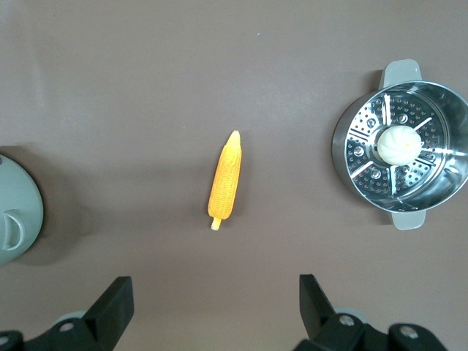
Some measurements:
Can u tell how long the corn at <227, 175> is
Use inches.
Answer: ~8.4 inches
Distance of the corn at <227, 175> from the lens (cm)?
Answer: ~55.8 centimetres
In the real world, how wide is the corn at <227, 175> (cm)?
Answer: ~4.5 centimetres
